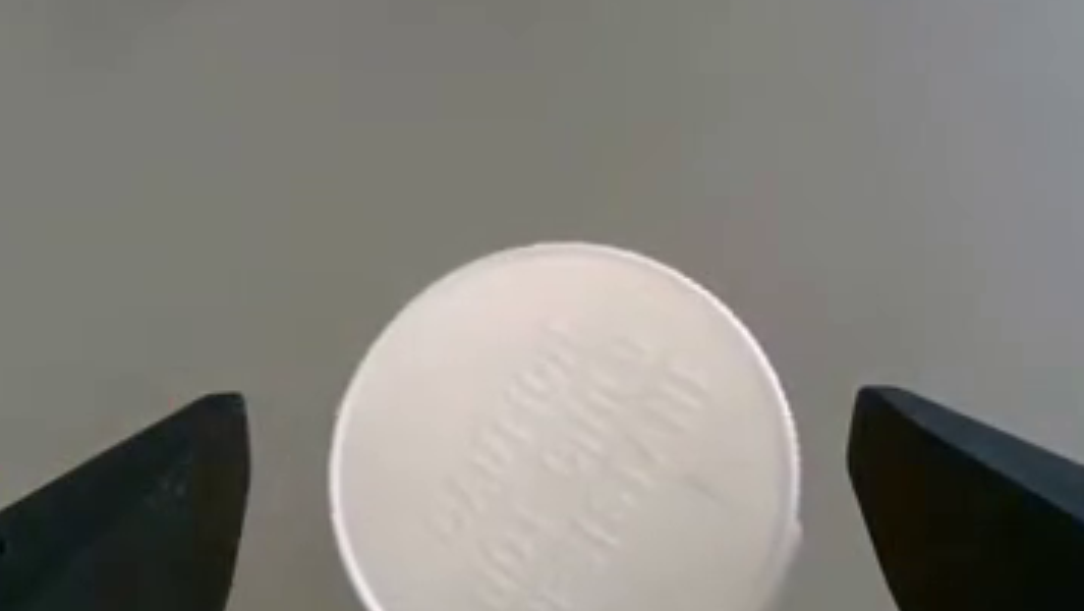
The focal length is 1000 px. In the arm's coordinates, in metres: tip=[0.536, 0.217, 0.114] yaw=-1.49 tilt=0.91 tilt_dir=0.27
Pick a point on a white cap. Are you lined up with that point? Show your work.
White cap: at (563, 453)
Going straight down, the gripper lands at: (574, 449)
Offset right in the image ≈ 0.001 m
Offset up in the image ≈ -0.007 m
Image right, in the arm's axes = (cos(yaw), sin(yaw)) = (cos(-1.49), sin(-1.49)) = (0.081, -0.997)
Image up, in the arm's axes = (-sin(yaw), cos(yaw)) = (0.997, 0.081)
Move = offset right × image right + offset up × image up = 0.001 × (0.081, -0.997) + (-0.007) × (0.997, 0.081) = (-0.007, -0.002) m
New position = tip + move = (0.536, 0.217) + (-0.007, -0.002) = (0.529, 0.215) m
Length of the move = √((-0.007)² + (-0.002)²) = 0.007 m
Lined up (within 0.02 m)? 0.007 < 0.02, so yes
